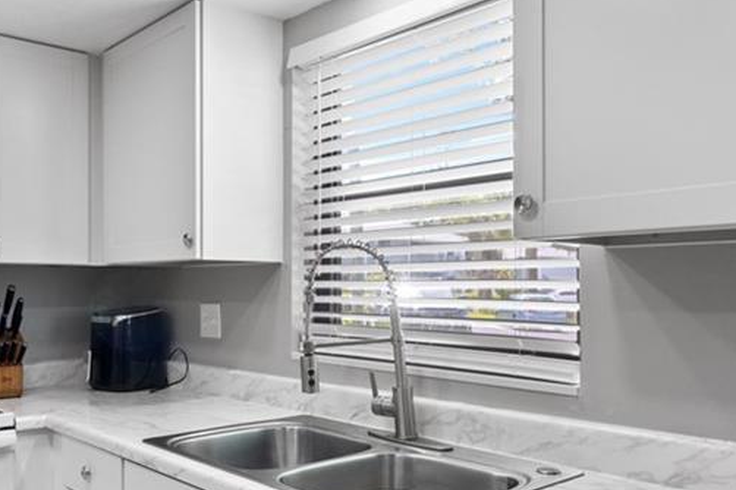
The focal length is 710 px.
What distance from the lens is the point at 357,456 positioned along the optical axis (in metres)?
1.61

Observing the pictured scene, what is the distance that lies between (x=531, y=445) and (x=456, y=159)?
73cm

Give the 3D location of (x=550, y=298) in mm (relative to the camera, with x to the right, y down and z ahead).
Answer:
(404, 130, 1714)

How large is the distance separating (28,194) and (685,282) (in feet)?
6.45

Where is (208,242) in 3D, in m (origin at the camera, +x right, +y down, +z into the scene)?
(-0.47, -0.01, 2.06)

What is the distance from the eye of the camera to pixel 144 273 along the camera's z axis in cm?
285

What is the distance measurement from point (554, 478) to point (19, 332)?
6.30 ft

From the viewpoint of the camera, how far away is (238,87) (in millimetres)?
2199

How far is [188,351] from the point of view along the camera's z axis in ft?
8.54

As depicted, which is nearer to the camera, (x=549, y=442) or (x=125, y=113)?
(x=549, y=442)

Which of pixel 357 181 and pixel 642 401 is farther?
pixel 357 181

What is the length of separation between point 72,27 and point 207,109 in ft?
2.00

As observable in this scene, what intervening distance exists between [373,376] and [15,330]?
4.37 ft

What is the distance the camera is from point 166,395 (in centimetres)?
239

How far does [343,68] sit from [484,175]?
1.98 ft

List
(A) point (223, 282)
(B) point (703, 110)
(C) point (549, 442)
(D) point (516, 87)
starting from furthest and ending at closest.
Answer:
(A) point (223, 282) → (C) point (549, 442) → (D) point (516, 87) → (B) point (703, 110)

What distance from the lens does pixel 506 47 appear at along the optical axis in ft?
5.90

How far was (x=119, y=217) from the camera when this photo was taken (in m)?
2.37

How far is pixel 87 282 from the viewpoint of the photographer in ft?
9.18

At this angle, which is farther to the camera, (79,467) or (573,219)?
(79,467)

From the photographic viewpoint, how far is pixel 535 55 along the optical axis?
131 cm

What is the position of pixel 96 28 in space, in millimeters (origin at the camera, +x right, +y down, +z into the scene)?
(-904, -711, 2320)

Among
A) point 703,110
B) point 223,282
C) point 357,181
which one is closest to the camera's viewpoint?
point 703,110
